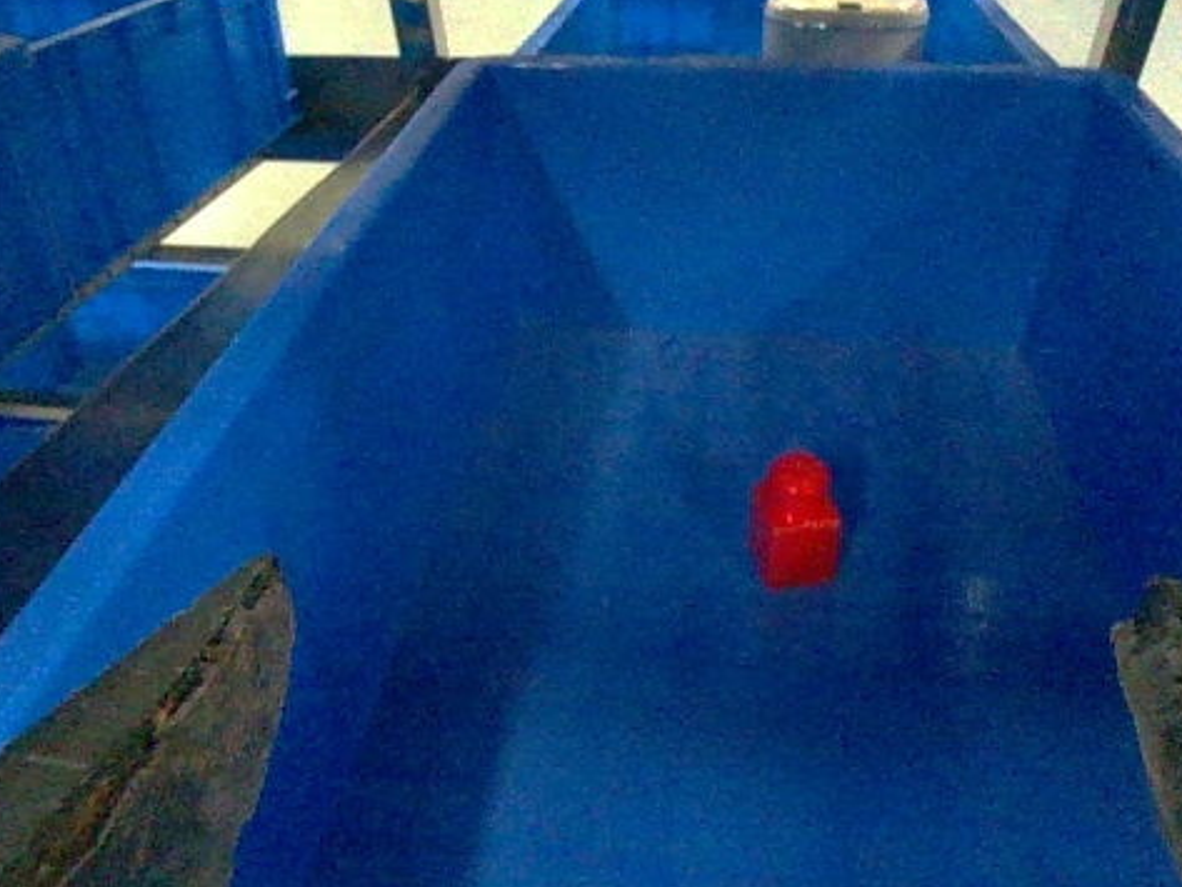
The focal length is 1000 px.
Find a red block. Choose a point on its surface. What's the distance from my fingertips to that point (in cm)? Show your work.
Where the fingertips would meet: pixel (705, 594), depth ≈ 10.1 cm
Red block: pixel (795, 528), depth ≈ 42.9 cm
Ahead = object depth − fingertip depth = 42.9 − 10.1 = 32.8 cm
Right of the fingertips ≈ 6.8 cm
Down from the fingertips ≈ 4.6 cm
Distance = √(ahead² + right² + down²) = √(32.8² + 6.8² + 4.6²) = 33.8 cm
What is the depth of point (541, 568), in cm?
46.6
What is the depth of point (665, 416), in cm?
56.1
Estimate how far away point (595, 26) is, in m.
0.86
